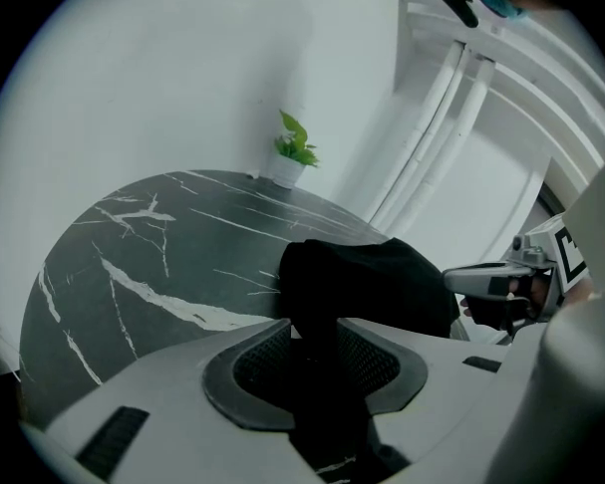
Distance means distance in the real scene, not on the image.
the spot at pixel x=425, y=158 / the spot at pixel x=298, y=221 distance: 747 mm
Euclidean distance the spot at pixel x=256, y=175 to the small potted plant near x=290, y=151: 136 mm
